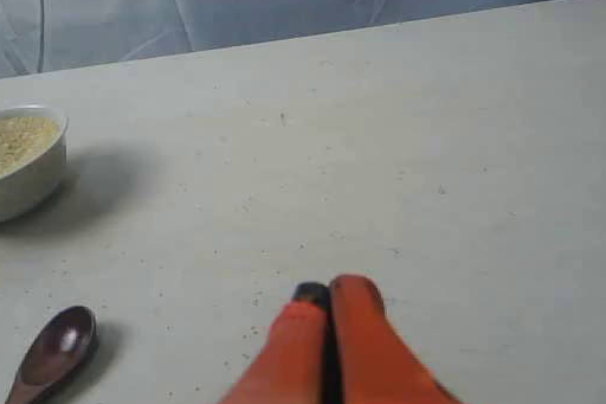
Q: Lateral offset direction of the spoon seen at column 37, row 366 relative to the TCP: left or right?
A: Left
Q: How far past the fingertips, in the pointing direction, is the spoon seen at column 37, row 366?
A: 6.7 inches
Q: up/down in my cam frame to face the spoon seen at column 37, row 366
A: Down
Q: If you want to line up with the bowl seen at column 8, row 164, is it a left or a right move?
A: Left
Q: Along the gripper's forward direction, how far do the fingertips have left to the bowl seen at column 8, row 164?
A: 13.1 inches
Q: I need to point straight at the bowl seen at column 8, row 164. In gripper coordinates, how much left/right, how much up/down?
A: 9.6 inches left, 3.3 inches down
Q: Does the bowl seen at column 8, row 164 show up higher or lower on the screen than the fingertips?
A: Higher
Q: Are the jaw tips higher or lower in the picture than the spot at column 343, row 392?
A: Higher
